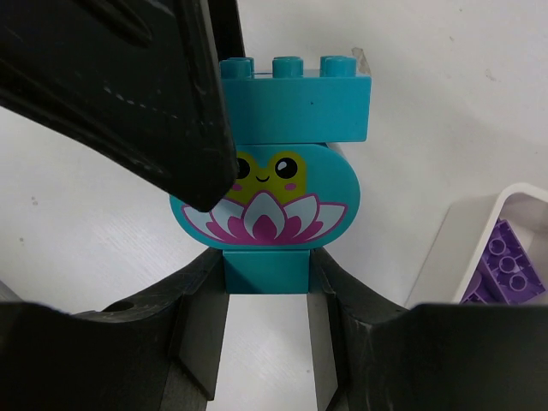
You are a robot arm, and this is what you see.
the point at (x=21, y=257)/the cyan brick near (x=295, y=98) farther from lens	point at (x=21, y=257)
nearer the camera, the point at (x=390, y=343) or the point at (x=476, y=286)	point at (x=390, y=343)
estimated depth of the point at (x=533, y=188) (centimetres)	21
